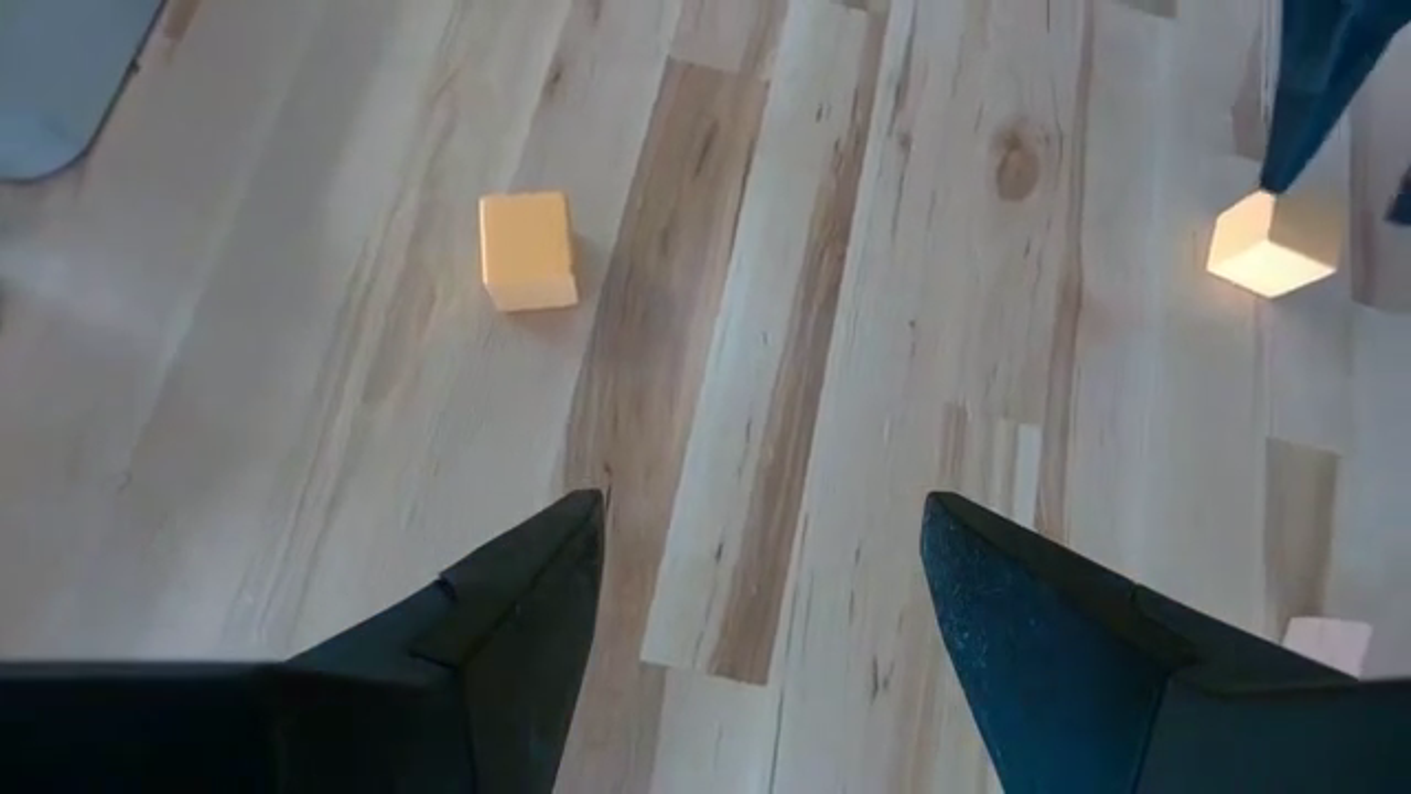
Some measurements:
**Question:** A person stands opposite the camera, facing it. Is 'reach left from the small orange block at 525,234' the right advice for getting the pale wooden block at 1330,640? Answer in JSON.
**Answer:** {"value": "yes"}

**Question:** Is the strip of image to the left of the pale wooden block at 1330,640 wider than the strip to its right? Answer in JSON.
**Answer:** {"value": "yes"}

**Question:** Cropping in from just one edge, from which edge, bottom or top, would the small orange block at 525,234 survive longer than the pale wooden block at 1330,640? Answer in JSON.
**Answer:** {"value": "bottom"}

